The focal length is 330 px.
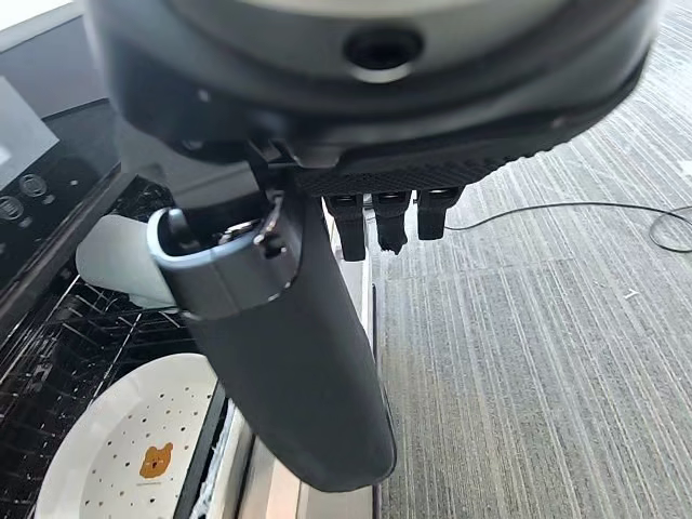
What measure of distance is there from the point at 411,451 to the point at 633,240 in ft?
2.281

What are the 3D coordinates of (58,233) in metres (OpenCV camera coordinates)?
(-0.209, -0.029, 0.238)

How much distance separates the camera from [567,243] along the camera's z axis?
803mm

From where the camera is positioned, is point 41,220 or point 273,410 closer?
point 273,410

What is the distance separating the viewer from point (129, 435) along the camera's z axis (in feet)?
1.029

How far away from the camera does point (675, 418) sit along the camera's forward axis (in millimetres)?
533

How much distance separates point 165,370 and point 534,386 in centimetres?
62.9

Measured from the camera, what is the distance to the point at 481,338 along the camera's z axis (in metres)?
0.710

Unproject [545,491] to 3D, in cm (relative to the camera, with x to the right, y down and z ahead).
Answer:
(32.2, 35.1, 52.2)

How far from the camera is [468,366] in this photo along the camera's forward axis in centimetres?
68.2

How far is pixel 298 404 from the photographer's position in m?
0.070

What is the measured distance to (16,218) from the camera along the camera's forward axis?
0.214 metres

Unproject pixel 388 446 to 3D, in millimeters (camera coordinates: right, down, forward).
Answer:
(12, 47, 88)

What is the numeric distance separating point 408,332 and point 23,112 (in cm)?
71.1

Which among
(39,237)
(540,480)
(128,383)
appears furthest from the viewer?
(540,480)

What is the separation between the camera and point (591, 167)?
3.078ft

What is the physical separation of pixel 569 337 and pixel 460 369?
226 mm

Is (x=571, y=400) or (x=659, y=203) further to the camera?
(x=659, y=203)

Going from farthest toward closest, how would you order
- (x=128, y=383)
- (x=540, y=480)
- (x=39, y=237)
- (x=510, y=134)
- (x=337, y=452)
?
(x=540, y=480) > (x=128, y=383) > (x=39, y=237) > (x=337, y=452) > (x=510, y=134)

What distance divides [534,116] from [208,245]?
58 millimetres

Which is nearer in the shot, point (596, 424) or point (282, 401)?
point (282, 401)

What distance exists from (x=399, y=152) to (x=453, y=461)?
66.4 cm

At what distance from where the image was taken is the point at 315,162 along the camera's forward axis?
0.184 feet
